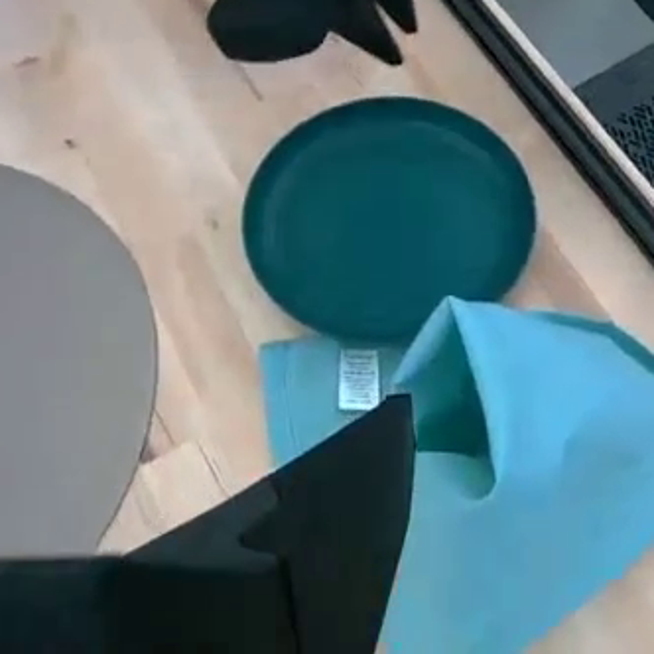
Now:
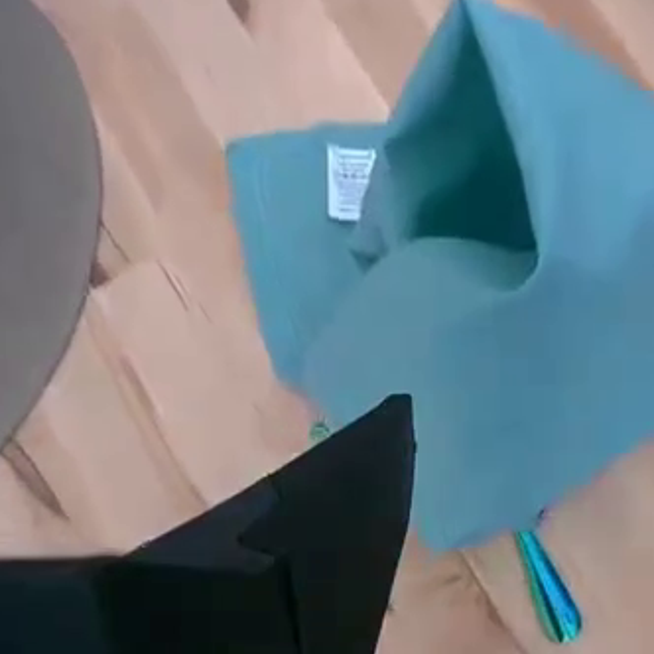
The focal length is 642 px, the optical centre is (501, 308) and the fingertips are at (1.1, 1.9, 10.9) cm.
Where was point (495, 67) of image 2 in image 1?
[469, 347]
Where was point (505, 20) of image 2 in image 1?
[478, 315]
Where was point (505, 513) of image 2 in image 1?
out of view
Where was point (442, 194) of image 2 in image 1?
[431, 419]
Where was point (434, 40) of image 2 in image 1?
[429, 324]
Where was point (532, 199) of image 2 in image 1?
[492, 437]
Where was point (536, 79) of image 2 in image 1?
[496, 353]
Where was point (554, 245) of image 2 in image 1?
[509, 467]
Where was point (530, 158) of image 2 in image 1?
[492, 410]
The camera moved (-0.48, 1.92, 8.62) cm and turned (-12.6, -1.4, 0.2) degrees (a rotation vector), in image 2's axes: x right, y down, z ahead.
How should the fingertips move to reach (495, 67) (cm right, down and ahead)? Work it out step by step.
Same point in image 1: (469, 347)
Lens distortion: small
With the camera's turn undone = (469, 347) rotated by (12.6, 1.4, -0.2) degrees = (484, 205)
Disparity in y = 205 - 67 = 138 px
Pixels from centre = 205 - 308 = -103 px
Depth = (focal length · move down - pixels from centre · move ahead) / disparity = (642 · 1.92 - (-103) · 8.62) / 138 = (1232.64 - (-887.86)) / 138 = 2120.5 / 138 = 15.4 cm
Right of the camera = (x - centre x) · depth / focal length = (495 - 501) · 15.4 / 642 = -0.1 cm
Down from the camera = (y - centre y) · depth / focal length = (67 - 308) · 15.4 / 642 = -5.8 cm
Offset = (right, down, depth) - fingertips = (-0.1, -5.8, 15.4) - (1.1, 1.9, 10.9) = (-1.2, -7.7, 4.5) cm
Is that point where the fingertips would close? no
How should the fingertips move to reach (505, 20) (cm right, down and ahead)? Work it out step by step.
Same point in image 1: (478, 315)
Lens distortion: small
With the camera's turn undone = (478, 315) rotated by (12.6, 1.4, -0.2) degrees = (493, 172)
Disparity in y = 172 - 20 = 152 px
Pixels from centre = 172 - 308 = -136 px
Depth = (focal length · move down - pixels from centre · move ahead) / disparity = (642 · 1.92 - (-136) · 8.62) / 152 = (1232.64 - (-1172.32)) / 152 = 2404.96 / 152 = 15.8 cm
Right of the camera = (x - centre x) · depth / focal length = (505 - 501) · 15.8 / 642 = 0.1 cm
Down from the camera = (y - centre y) · depth / focal length = (20 - 308) · 15.8 / 642 = -7.1 cm
Offset = (right, down, depth) - fingertips = (0.1, -7.1, 15.8) - (1.1, 1.9, 10.9) = (-1.0, -9.0, 4.9) cm
Is that point where the fingertips would close? no
